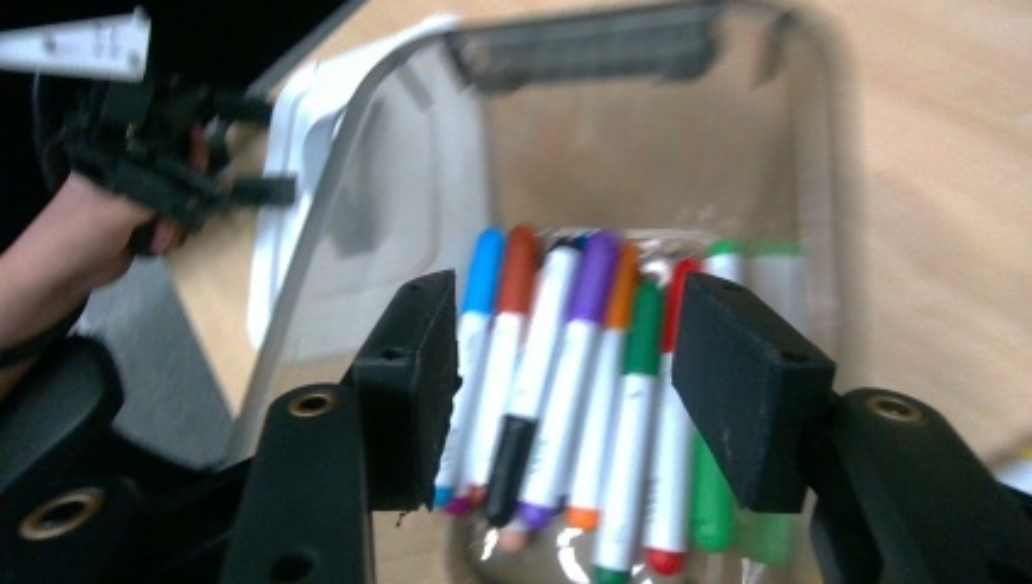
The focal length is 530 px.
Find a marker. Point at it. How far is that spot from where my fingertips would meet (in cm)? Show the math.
Where the fingertips would meet: pixel (557, 322), depth ≈ 11.2 cm
Marker: pixel (546, 480), depth ≈ 23.2 cm
Forward = object depth − fingertip depth = 23.2 − 11.2 = 12.0 cm
Right of the fingertips ≈ 0.5 cm
Down from the fingertips ≈ 7.7 cm
Distance = √(forward² + right² + down²) = √(12.0² + 0.5² + 7.7²) = 14.3 cm
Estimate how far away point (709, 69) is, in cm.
18.0
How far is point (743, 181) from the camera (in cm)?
23.0
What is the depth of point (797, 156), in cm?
14.1
